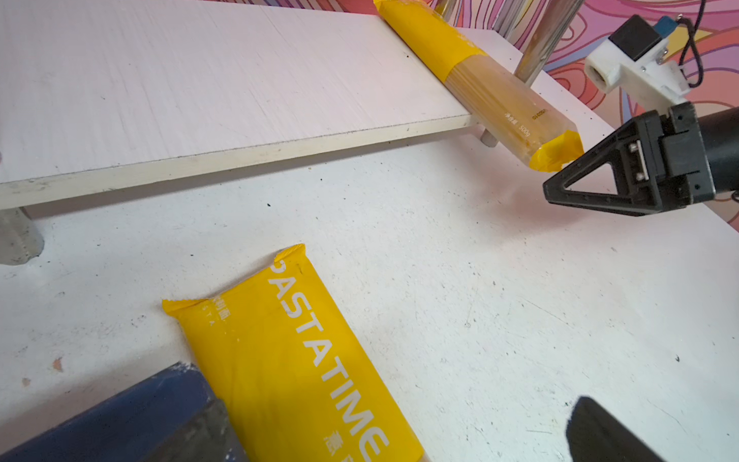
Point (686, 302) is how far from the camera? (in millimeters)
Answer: 363 mm
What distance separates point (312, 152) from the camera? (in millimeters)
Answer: 266 mm
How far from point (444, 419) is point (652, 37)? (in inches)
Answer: 12.0 in
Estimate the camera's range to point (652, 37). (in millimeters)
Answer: 242 mm
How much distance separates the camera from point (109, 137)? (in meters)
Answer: 0.210 m
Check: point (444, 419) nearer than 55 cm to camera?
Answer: Yep
